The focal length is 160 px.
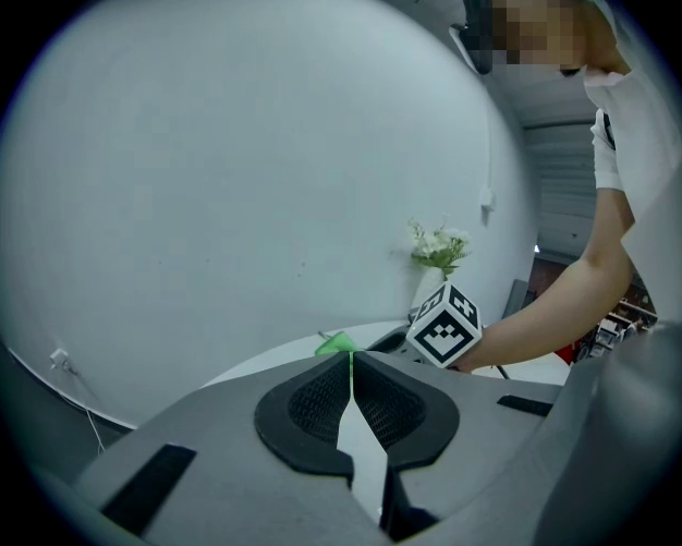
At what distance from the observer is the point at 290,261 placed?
373 mm

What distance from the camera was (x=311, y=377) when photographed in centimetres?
7.3

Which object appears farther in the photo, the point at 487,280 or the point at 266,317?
the point at 487,280

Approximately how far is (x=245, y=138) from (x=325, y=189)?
8.36 inches

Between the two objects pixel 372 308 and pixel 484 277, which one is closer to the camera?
pixel 372 308

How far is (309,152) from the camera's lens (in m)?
0.325

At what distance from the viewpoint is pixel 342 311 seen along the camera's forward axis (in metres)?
0.458

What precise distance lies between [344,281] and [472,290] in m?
0.747

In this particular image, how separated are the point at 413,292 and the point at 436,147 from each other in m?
0.531

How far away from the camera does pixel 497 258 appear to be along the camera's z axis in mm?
795

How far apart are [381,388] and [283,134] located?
1.491 ft

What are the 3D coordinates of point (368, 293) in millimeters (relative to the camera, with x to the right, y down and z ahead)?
(82, 61, 480)

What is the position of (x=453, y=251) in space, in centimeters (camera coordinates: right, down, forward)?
(33.1, -6.4, 42.5)

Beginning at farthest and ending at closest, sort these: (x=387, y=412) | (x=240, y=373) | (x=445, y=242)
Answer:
(x=445, y=242) > (x=240, y=373) > (x=387, y=412)

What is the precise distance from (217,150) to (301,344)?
44.8cm

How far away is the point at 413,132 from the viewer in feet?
1.317

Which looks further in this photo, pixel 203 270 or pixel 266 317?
pixel 266 317

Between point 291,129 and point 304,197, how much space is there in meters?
0.167

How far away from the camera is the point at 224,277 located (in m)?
0.323

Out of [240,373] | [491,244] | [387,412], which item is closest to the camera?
[387,412]

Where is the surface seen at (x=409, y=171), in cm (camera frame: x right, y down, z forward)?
(20.5, -31.0, 43.2)

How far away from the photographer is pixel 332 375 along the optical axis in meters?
0.085

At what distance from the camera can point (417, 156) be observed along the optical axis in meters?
0.429
